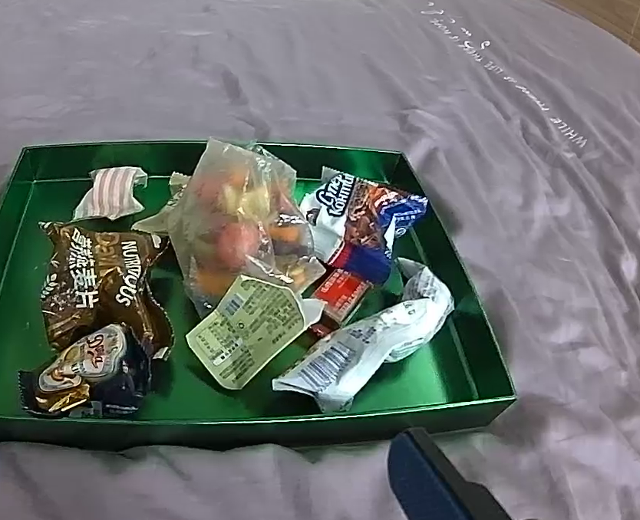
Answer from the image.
The depth of the point at (82, 369) is eighteen centimetres.
The segment joining the point at (82, 369) and the point at (47, 292) has a length of five centimetres.
From where the picture was taken, the point at (454, 197) is about thirty-seven centimetres away.
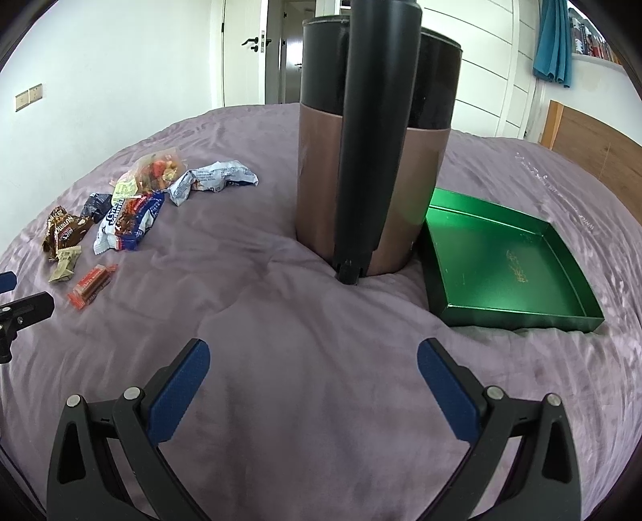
The depth of the point at (359, 174) is eleven centimetres.
The segment joining the point at (306, 72) and the point at (506, 314) has a length of twenty-five centimetres.
From where the picture was taken, the point at (497, 315) is about seventeen centimetres away.
